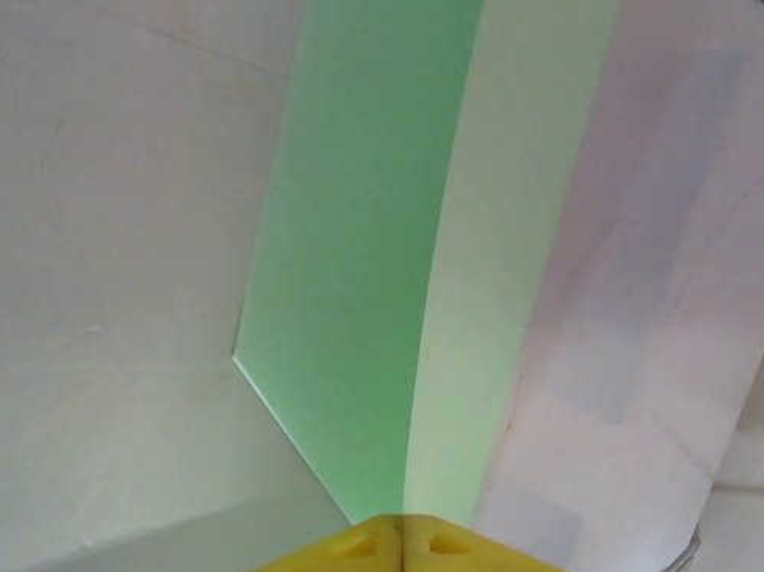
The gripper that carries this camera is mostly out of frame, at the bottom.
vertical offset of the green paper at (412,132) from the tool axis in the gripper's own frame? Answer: up: 2.1 inches
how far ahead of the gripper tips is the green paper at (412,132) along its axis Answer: about 2.0 inches
